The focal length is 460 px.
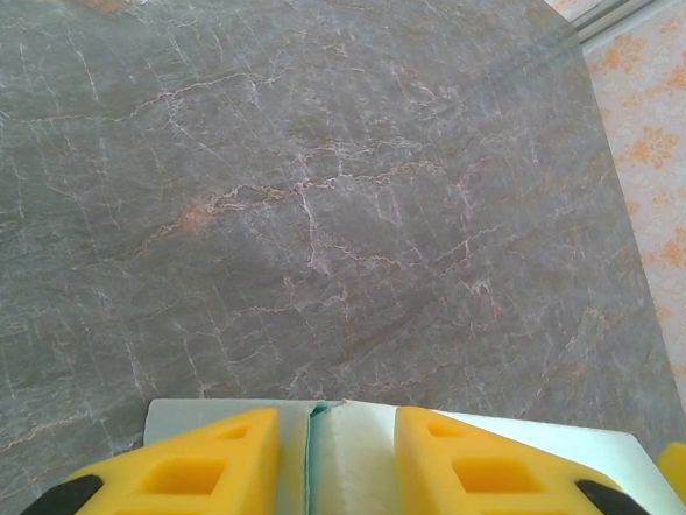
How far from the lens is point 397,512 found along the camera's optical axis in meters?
0.086

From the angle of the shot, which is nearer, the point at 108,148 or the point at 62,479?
the point at 62,479

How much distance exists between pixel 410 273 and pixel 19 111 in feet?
0.676

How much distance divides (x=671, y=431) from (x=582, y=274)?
0.671ft

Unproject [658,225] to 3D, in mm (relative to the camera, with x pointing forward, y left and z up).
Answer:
(587, -399, 41)

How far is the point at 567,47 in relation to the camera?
59.4 cm

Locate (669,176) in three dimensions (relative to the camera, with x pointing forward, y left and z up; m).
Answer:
(0.584, -0.410, 0.102)

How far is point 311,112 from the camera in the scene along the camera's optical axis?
10.18 inches

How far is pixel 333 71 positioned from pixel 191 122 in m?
0.110

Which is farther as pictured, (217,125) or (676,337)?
(676,337)

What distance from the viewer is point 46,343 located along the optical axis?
0.489 ft

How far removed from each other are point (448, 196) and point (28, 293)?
25.8 centimetres

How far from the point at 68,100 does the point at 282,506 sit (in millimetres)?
169

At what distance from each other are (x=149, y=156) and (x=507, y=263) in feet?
0.879

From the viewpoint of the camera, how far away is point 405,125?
314 mm

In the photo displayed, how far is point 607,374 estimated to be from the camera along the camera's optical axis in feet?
1.366

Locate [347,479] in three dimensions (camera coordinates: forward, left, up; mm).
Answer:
(86, -1, -42)

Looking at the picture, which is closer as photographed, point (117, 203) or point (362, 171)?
point (117, 203)

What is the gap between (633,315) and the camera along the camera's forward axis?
1.618 ft

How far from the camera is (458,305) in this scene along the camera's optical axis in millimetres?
300

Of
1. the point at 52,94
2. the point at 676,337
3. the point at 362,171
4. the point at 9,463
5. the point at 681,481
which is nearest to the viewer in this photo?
the point at 9,463

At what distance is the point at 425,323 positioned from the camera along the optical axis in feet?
0.903

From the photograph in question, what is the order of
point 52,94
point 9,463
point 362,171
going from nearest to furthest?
point 9,463 < point 52,94 < point 362,171
